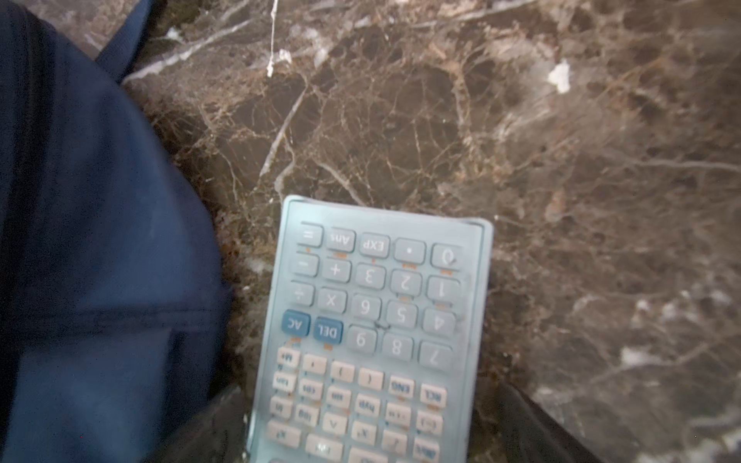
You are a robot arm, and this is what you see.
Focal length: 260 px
Prompt: Suppose a sheet of paper hides the photo's left half. Would most of the bag @ (114,291) be hidden?
A: yes
B: no
Response: A

Prompt: Turning the photo upside down by flipping it top to bottom, on which side would the bag @ (114,291) appear, left or right?
A: right
B: left
Response: B

